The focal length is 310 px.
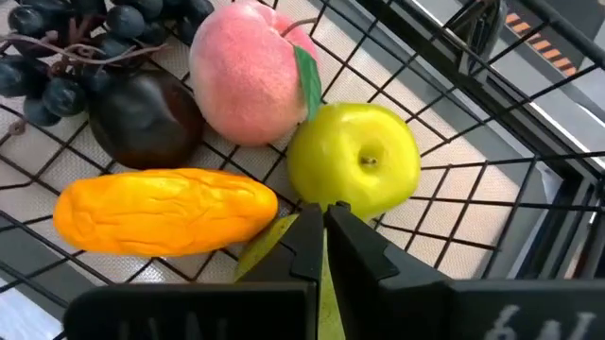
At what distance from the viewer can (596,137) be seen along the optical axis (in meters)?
1.32

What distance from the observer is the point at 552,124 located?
250mm

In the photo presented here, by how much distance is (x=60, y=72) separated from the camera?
6.09 inches

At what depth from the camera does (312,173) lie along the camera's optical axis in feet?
0.54

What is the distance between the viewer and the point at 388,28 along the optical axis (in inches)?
9.68

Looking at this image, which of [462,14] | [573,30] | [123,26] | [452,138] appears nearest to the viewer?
[573,30]

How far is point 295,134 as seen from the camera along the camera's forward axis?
17.5 centimetres

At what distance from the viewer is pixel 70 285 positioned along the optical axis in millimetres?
180

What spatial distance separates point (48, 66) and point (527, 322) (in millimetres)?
209

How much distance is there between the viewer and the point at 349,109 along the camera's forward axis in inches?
6.53

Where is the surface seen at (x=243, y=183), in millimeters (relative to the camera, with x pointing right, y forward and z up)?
(-29, 158, -7)

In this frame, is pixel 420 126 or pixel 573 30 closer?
pixel 573 30

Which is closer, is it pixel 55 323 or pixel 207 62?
pixel 207 62

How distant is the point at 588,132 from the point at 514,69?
1.407ft

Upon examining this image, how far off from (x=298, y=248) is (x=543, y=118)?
27.2cm

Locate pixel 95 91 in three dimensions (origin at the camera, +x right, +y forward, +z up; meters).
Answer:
(-0.107, 0.159, 0.041)

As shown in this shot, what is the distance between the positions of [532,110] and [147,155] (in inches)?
11.17

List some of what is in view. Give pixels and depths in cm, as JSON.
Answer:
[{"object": "green apple", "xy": [354, 162], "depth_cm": 15.8}, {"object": "dark round fruit", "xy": [146, 117], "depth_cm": 15.5}, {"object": "orange mango", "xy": [163, 212], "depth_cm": 14.5}]
